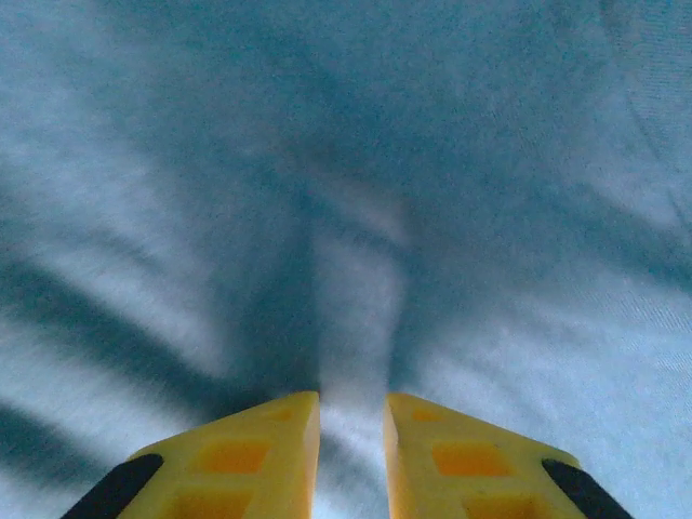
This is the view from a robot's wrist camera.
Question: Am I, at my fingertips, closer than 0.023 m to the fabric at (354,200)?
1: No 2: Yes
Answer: 1

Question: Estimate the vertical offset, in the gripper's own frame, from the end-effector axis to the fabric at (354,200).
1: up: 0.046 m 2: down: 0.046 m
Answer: 1

